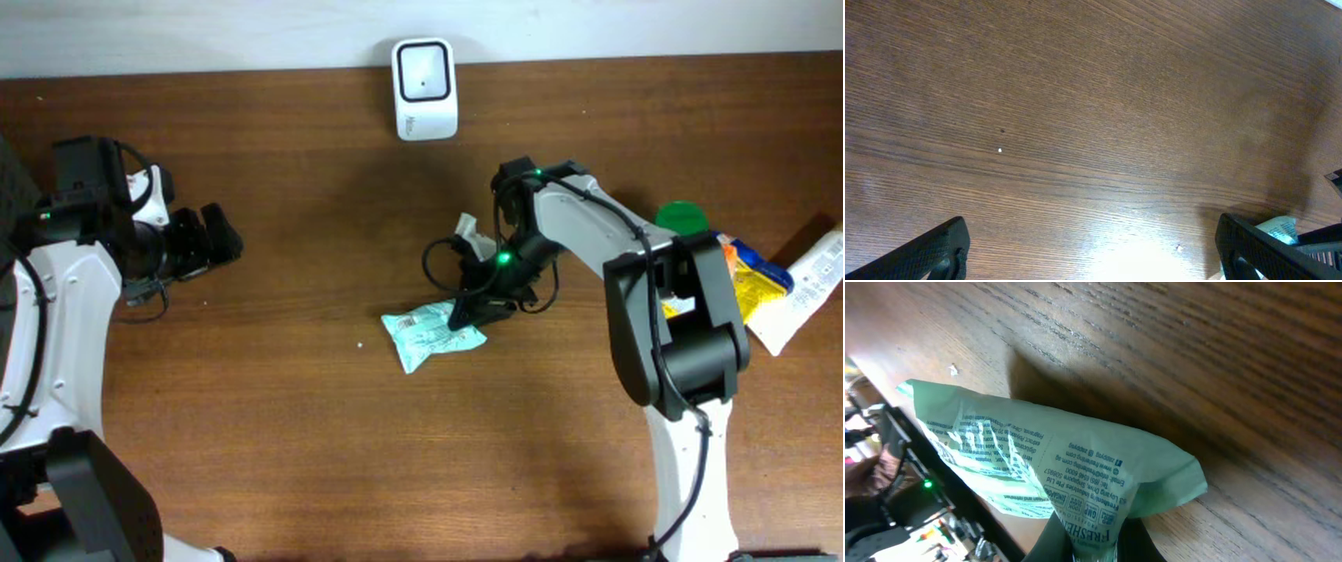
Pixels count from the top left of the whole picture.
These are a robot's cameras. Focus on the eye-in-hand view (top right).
Q: How far is the packet at x=1281, y=228 displaced sideways from the gripper fingers? (in cm) Digits only. Use signs: + is right.
A: 22.9
Q: How much more forward travel do the fingers need to be level with the packet at x=1281, y=228? (in cm) Digits only.
A: 15.5
